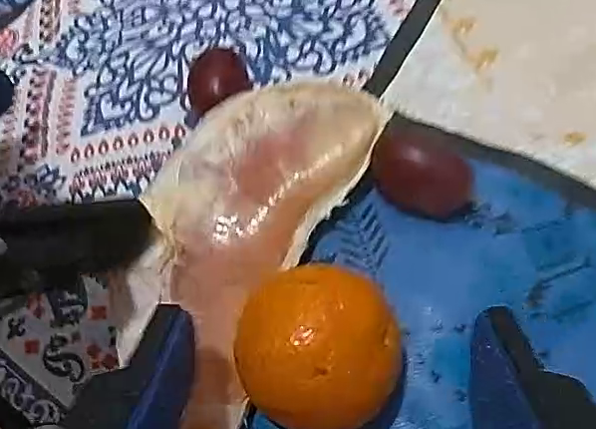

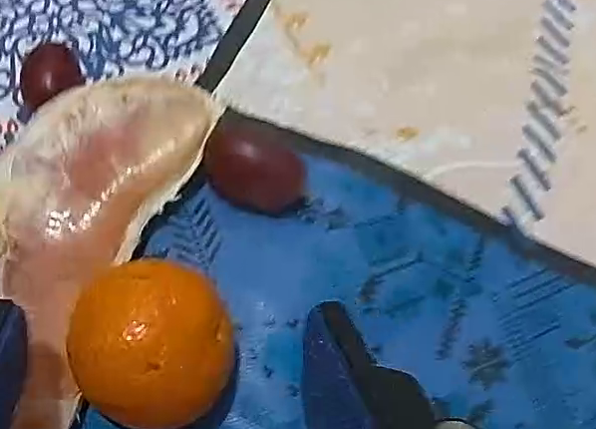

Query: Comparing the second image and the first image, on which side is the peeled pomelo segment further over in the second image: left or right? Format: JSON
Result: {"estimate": "left"}
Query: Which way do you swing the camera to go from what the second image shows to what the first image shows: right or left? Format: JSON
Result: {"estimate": "left"}
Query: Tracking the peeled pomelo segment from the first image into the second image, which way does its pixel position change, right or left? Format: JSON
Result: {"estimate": "left"}
